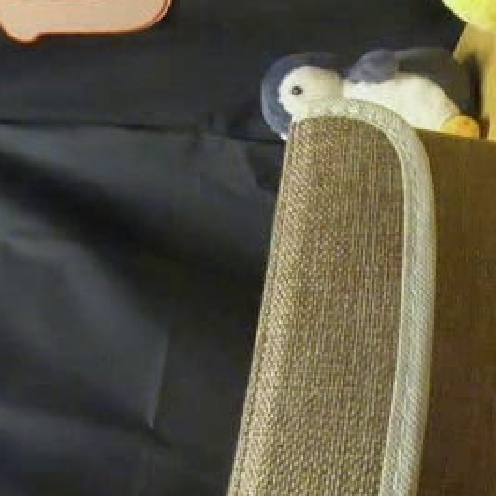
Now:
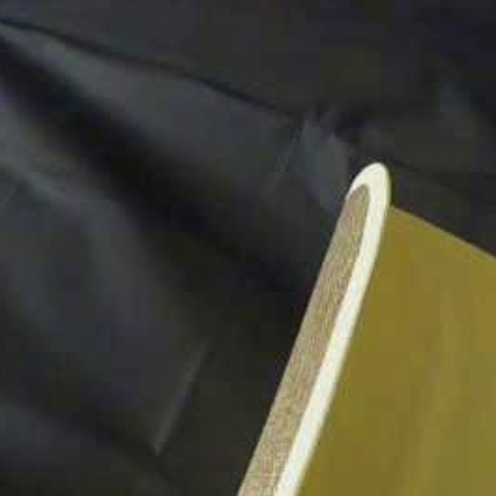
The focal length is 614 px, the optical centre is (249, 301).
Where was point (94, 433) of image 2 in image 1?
[102, 422]
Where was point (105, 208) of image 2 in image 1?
[71, 250]
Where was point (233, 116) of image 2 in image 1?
[149, 146]
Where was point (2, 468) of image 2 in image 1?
[44, 463]
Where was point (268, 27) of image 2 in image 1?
[136, 72]
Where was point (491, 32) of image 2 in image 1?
[291, 24]
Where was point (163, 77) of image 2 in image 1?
[87, 130]
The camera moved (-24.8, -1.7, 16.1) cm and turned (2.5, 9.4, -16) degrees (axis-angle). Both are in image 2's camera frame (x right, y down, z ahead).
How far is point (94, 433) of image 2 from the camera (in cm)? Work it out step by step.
Match in image 1: (102, 422)
Lens distortion: too large to triangulate
Depth ≈ 70.6 cm
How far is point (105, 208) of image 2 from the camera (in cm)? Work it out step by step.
Match in image 1: (71, 250)
Lens distortion: too large to triangulate
Depth ≈ 84.8 cm
